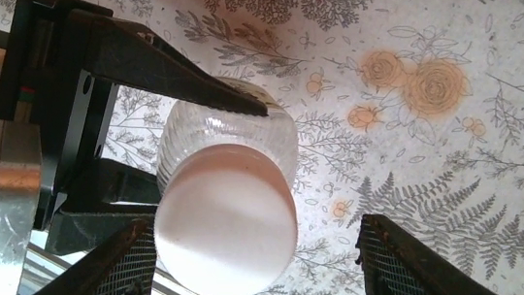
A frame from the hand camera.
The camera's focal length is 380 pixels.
Q1. How far laterally do the gripper fingers have to travel to be aligned with the patterned cloth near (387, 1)?
A1. The lateral shift required before the jaws line up with the patterned cloth is 9.7 cm to the right.

Q2. Is the white cap left or right of the gripper, and by how much?
A2. The off-center distance of the white cap from the gripper centerline is 0.8 cm to the left.

Q3. After going 30 cm forward, am I still short of the patterned cloth? Reply YES or NO.
A3. NO.

